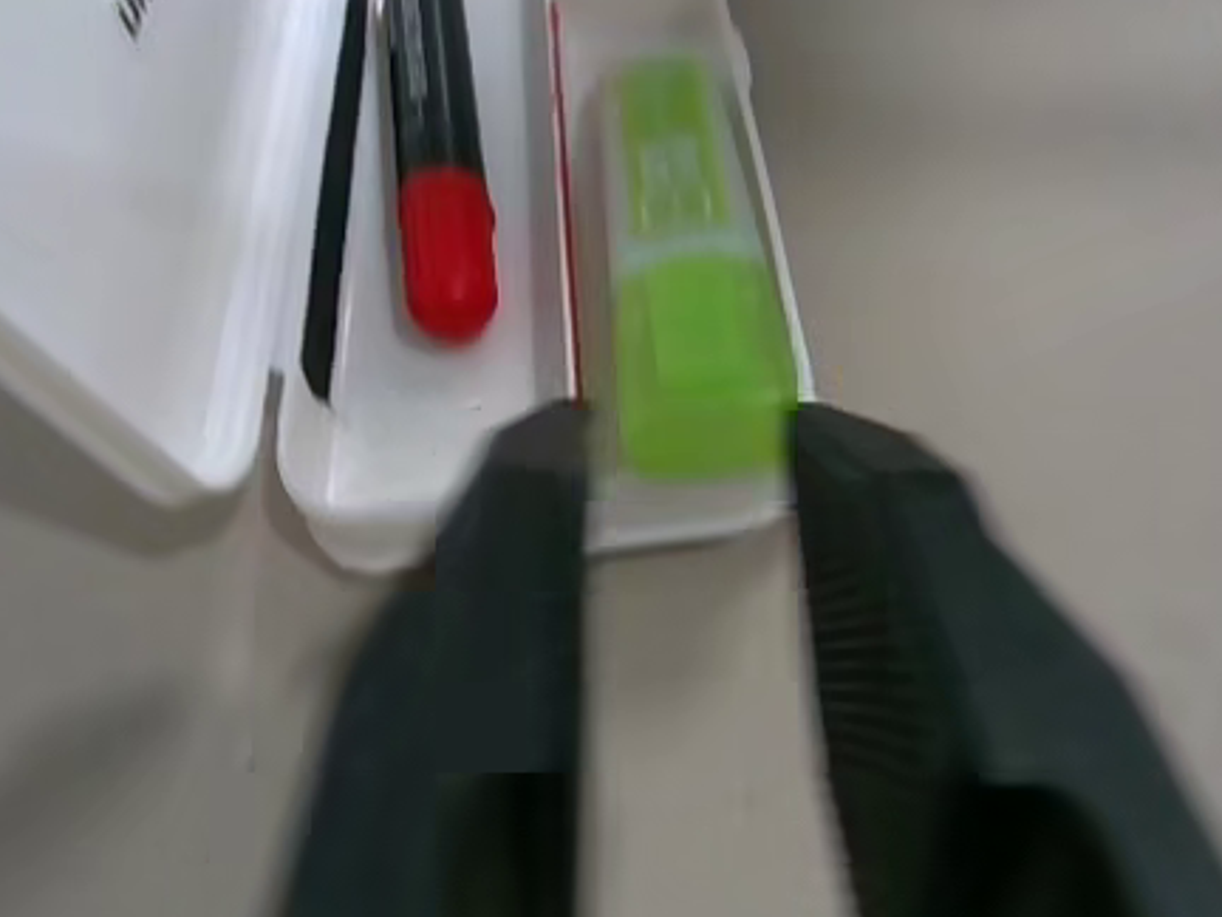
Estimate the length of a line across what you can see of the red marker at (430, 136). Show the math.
Actual size ≈ 1.6 cm
Opposite edges: (396, 139), (480, 132)
Size in the image = √((480 − 396)² + (139 − 132)²) = 84 px
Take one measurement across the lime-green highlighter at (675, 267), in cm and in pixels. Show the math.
Actual size ≈ 2.5 cm
Opposite edges: (613, 271), (768, 263)
Size in the image = √((768 − 613)² + (271 − 263)²) = 155 px
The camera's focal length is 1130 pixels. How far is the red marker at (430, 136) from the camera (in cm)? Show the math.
Depth = focal length × actual size / size in the image = 1130 × 1.6 / 84 = 21.5 cm
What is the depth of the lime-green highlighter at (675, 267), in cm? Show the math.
Depth = focal length × actual size / size in the image = 1130 × 2.5 / 155 = 18.2 cm
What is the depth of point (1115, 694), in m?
0.065
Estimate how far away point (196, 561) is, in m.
0.186
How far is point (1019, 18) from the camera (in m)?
0.243
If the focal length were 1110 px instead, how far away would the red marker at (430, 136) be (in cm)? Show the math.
Depth = focal length × actual size / size in the image = 1110 × 1.6 / 84 = 21.1 cm
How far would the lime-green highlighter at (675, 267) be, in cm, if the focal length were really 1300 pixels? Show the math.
Depth = focal length × actual size / size in the image = 1300 × 2.5 / 155 = 21.0 cm
